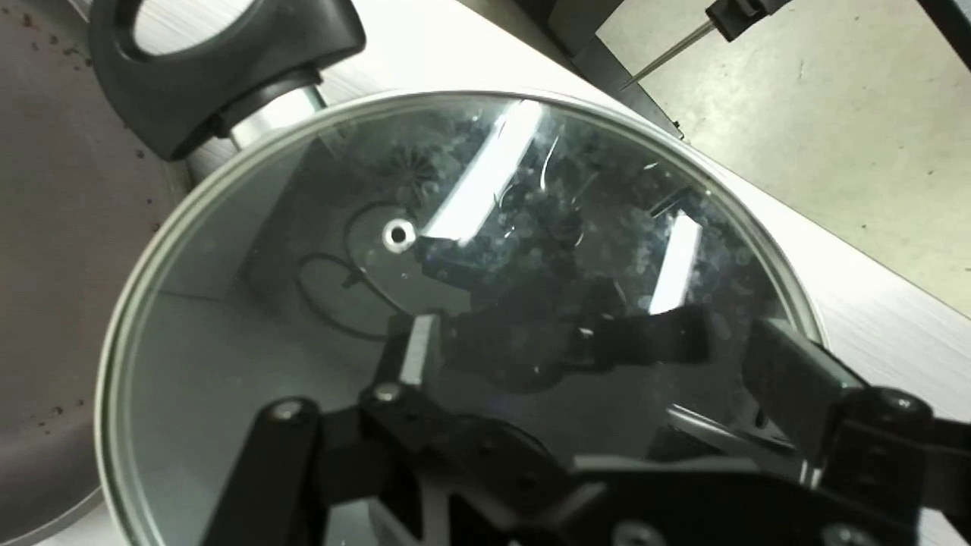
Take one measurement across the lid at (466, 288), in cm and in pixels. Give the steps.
Actual size ≈ 22.1 cm
Opposite edges: (105, 352), (768, 236)
Size in the image = √((768 − 105)² + (352 − 236)²) = 673 px
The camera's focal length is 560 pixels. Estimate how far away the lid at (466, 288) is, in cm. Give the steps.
Depth = focal length × actual size / size in the image = 560 × 22.1 / 673 = 18.4 cm
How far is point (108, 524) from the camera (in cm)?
32.2
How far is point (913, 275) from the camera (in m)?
1.187
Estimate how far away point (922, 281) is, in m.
1.189
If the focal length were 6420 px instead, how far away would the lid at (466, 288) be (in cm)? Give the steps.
Depth = focal length × actual size / size in the image = 6420 × 22.1 / 673 = 210.8 cm
